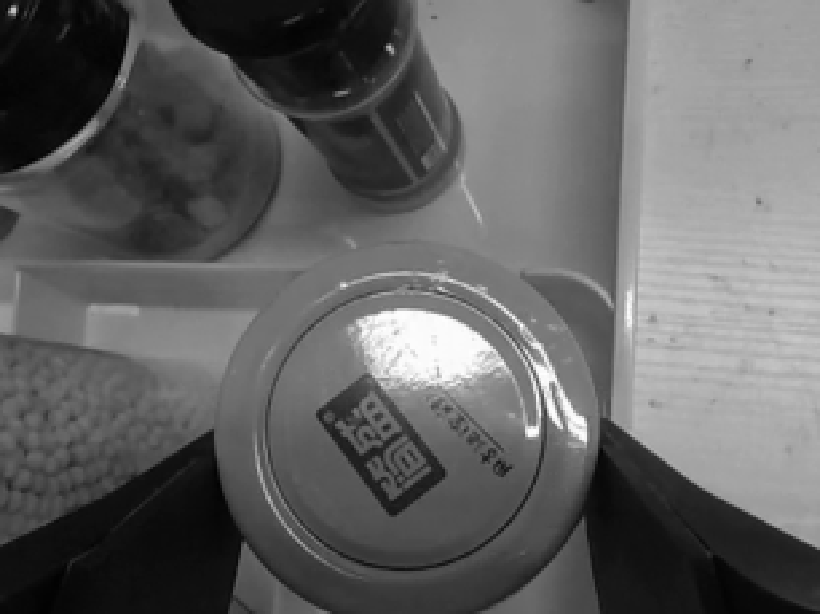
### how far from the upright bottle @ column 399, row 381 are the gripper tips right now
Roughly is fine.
About 30 millimetres.

